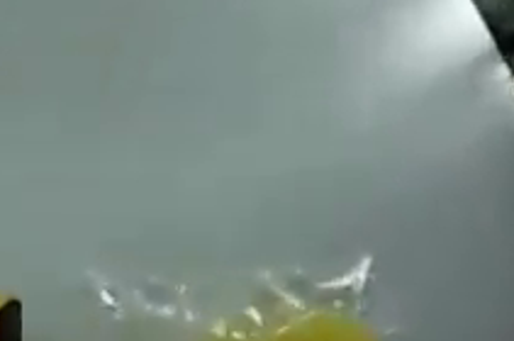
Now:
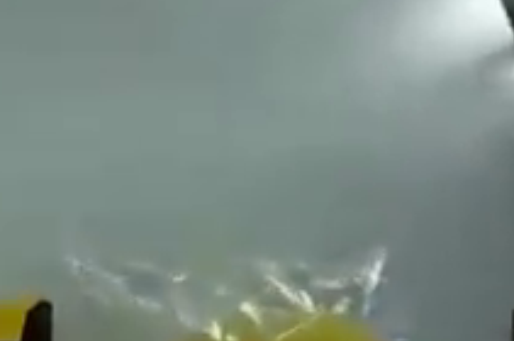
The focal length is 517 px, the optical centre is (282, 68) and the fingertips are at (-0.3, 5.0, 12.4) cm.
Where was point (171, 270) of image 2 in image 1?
[176, 281]
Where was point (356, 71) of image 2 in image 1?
[340, 91]
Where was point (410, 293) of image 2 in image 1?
[403, 290]
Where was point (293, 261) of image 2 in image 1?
[290, 269]
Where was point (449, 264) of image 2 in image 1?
[444, 261]
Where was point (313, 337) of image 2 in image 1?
[307, 334]
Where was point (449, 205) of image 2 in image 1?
[439, 207]
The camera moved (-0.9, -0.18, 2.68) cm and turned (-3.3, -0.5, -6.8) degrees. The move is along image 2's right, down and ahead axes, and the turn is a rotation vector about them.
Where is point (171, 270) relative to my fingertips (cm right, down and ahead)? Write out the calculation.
Same point in image 1: (176, 281)
Lens distortion: too large to triangulate
Depth ≈ 16.3 cm
Right of the camera ≈ -3.8 cm
Down from the camera ≈ 6.8 cm
Offset = (right, down, depth) - fingertips = (-3.8, 6.8, 16.3) - (-0.3, 5.0, 12.4) = (-3.5, 1.8, 3.9) cm
Between the fingers? no
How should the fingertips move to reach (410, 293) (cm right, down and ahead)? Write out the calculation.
Same point in image 1: (403, 290)
Lens distortion: too large to triangulate
Depth ≈ 26.6 cm
Right of the camera ≈ 7.2 cm
Down from the camera ≈ 12.7 cm
Offset = (right, down, depth) - fingertips = (7.2, 12.7, 26.6) - (-0.3, 5.0, 12.4) = (7.5, 7.7, 14.2) cm
Between the fingers? no
